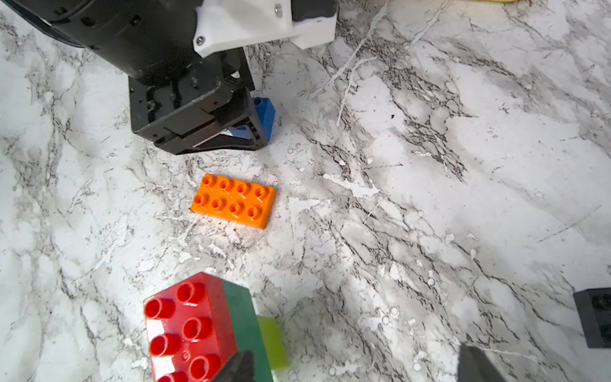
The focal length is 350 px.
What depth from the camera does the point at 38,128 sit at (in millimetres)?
393

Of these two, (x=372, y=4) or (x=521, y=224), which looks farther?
(x=372, y=4)

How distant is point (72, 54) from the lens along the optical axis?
428 mm

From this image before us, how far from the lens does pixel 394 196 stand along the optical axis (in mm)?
269

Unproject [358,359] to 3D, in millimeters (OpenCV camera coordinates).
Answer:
(37, 106, 234)

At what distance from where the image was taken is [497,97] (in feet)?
0.908

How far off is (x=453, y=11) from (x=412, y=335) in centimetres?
28.7

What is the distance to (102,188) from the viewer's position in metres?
0.343

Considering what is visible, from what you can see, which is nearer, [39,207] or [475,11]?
[475,11]

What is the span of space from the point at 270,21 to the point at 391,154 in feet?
0.448

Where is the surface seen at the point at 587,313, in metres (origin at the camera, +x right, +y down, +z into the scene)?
(0.177, 0.072, 0.196)

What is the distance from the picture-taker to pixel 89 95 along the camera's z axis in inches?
15.58

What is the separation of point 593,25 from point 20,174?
0.558 metres

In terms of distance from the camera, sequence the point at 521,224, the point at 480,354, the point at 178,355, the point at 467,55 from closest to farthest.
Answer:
the point at 480,354, the point at 178,355, the point at 521,224, the point at 467,55

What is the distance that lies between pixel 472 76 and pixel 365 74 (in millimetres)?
99

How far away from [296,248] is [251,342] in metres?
0.086

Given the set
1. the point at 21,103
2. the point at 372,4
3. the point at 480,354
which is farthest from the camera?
the point at 21,103

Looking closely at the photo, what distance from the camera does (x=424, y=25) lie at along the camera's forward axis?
32.5 centimetres

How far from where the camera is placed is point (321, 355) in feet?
0.791

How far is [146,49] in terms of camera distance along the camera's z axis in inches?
7.77

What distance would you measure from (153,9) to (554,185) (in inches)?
11.20

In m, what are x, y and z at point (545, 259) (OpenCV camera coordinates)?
(0.169, 0.045, 0.223)

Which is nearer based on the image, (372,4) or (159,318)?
(159,318)
